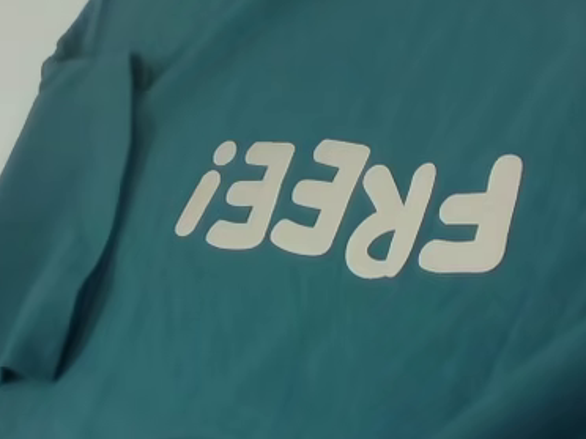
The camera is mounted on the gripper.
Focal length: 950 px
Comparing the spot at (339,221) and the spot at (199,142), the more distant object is the spot at (199,142).
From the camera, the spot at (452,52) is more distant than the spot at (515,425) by 12cm.
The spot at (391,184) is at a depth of 39cm.
